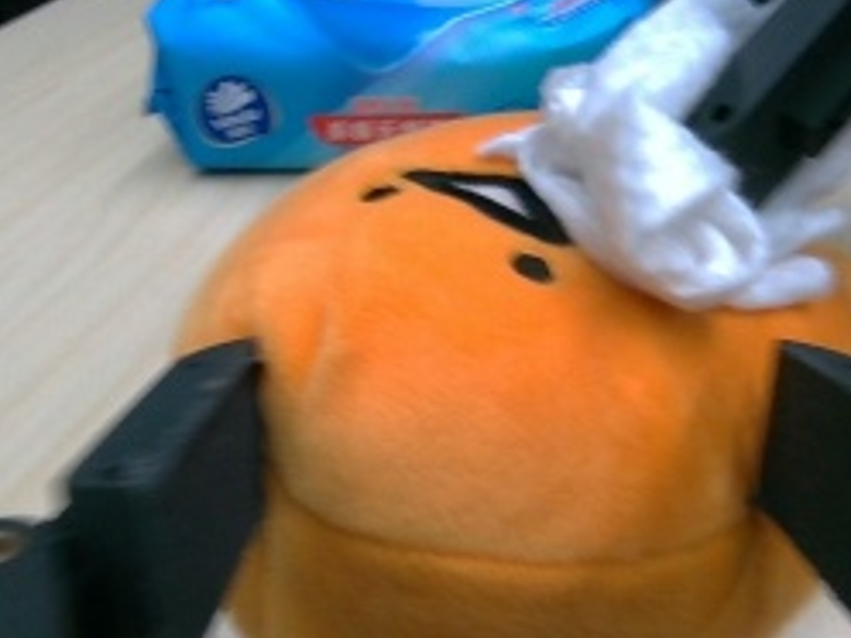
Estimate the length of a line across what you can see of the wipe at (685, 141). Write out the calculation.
Actual span ~ 4.4 cm
Opposite edges: (601, 57), (831, 287)
Span in the image = sqrt((831 - 601)**2 + (287 - 57)**2) = 325 px
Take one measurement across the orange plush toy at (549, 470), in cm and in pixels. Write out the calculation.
Actual span ~ 9.1 cm
Opposite edges: (192, 308), (808, 588)
Span in the image = sqrt((808 - 192)**2 + (588 - 308)**2) = 677 px
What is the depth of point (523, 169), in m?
0.102
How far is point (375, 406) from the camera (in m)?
0.079
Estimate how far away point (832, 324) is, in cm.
10.1
